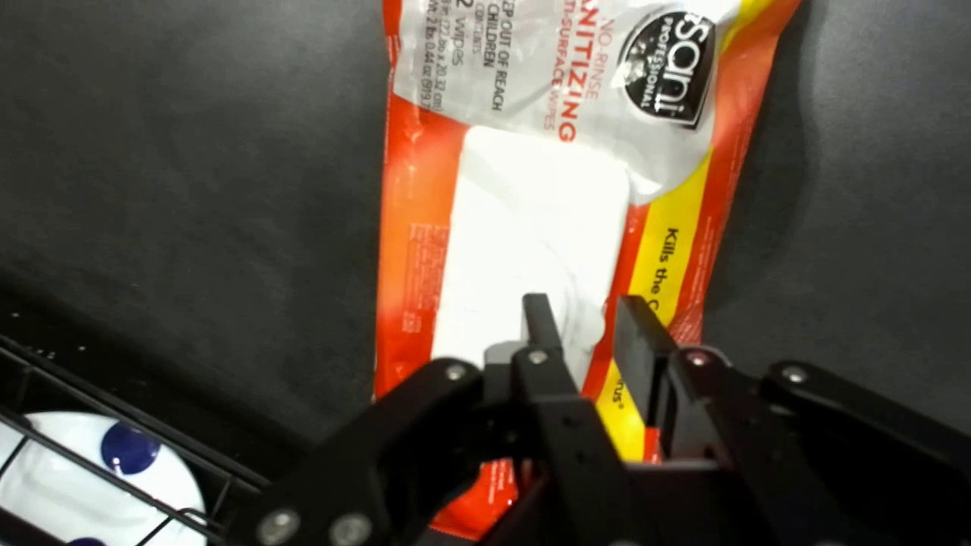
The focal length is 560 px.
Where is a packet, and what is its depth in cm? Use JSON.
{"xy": [574, 103], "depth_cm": 19.2}
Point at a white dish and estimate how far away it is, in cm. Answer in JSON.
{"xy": [58, 497], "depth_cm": 26.6}
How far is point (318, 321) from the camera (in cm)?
28.5
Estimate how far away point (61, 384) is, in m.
0.262
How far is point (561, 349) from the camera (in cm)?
13.3
